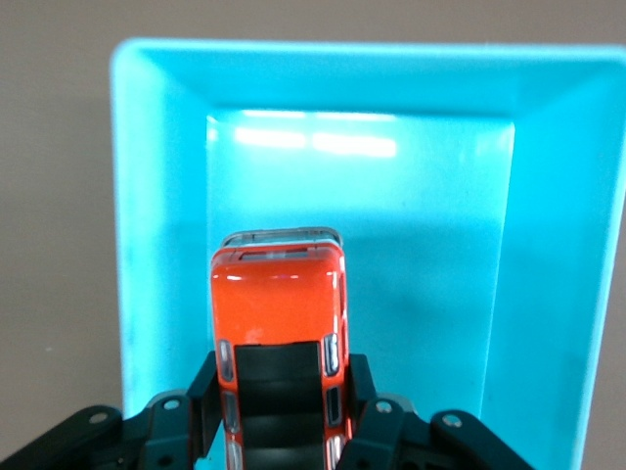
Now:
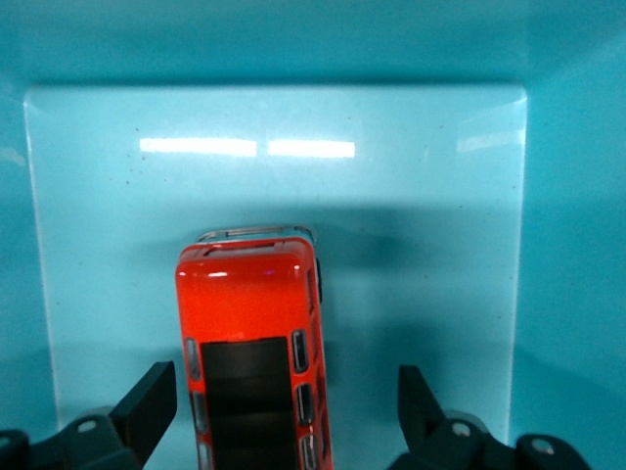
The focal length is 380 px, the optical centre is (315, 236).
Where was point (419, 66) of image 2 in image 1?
[444, 105]
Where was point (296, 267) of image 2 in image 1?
moved
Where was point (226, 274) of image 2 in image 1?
moved
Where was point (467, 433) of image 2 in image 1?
on the gripper
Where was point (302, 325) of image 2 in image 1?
moved
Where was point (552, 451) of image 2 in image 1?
on the gripper
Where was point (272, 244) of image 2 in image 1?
moved
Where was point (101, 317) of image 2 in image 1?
hidden
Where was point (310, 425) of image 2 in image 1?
moved
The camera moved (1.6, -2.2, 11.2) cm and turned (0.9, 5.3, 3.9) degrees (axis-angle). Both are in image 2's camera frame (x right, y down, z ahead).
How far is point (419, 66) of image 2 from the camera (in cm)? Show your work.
Match in image 1: (444, 105)
Lens distortion: small
With the camera's turn undone = (444, 105) rotated by (-0.9, -5.3, -3.9) degrees = (397, 108)
Shift in y = 108 - 66 = 42 px
Pixels from centre = 108 - 236 = -128 px
Depth = (focal length * move down - pixels from centre * move ahead) / shift = (380 * (-2.2) - (-128) * 11.2) / 42 = (-836 - (-1433.6)) / 42 = 597.6 / 42 = 14.2 cm
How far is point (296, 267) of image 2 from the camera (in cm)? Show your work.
Match in image 1: it moved, so can't triangulate
Depth ≈ 12.0 cm
